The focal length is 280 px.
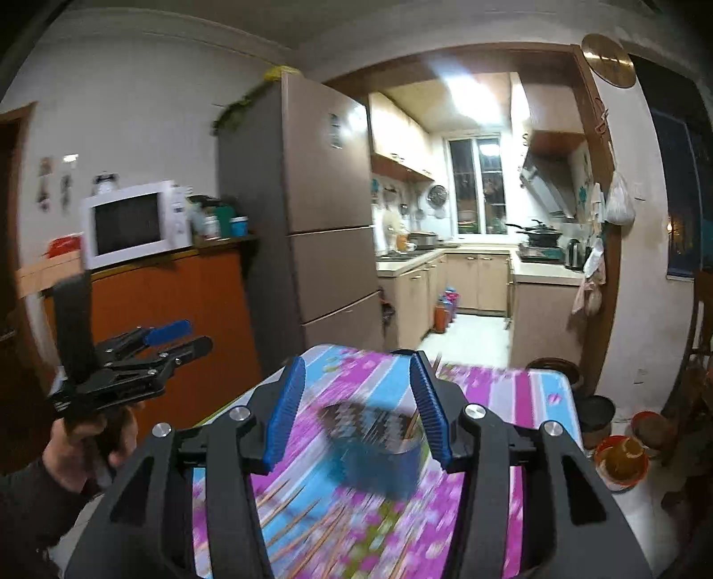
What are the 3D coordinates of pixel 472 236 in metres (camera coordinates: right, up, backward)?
(1.482, 0.762, -3.285)

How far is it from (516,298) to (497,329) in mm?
1262

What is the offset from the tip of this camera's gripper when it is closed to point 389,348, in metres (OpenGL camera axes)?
(0.229, -0.355, -1.856)

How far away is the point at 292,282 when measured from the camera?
1.02 metres

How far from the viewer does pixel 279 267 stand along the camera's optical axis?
104.4 cm

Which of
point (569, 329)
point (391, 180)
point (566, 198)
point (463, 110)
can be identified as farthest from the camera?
point (391, 180)

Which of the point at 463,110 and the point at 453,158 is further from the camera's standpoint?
the point at 453,158

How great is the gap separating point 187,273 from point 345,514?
89.7 centimetres

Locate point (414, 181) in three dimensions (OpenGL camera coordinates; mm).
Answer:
(724, 1456, -3268)

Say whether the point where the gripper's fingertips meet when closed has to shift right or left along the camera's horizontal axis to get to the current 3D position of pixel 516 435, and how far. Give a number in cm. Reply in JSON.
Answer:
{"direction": "right", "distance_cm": 4.7}

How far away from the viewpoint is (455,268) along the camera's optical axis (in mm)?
2962

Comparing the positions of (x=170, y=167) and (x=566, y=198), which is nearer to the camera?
(x=170, y=167)

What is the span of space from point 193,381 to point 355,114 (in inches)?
55.60

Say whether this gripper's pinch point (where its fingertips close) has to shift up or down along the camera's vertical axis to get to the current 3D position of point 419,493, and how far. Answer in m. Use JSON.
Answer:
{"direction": "down", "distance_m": 0.266}

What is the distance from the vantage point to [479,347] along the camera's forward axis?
7.467ft

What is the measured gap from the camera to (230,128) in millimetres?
1075

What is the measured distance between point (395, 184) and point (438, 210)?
0.69 m

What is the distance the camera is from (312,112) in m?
0.94

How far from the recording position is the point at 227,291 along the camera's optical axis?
1.00 metres

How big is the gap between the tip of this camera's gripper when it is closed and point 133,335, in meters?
0.26

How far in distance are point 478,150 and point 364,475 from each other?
367.5 cm

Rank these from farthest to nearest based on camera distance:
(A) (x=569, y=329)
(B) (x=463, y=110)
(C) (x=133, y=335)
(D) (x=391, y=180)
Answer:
(D) (x=391, y=180)
(B) (x=463, y=110)
(A) (x=569, y=329)
(C) (x=133, y=335)

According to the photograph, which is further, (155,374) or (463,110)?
(463,110)

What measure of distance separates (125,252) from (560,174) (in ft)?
8.46

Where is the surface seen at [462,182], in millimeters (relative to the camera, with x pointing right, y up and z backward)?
(1358, 1459, -3154)

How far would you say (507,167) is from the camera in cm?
277.9

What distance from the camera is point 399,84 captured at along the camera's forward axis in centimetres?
138.3
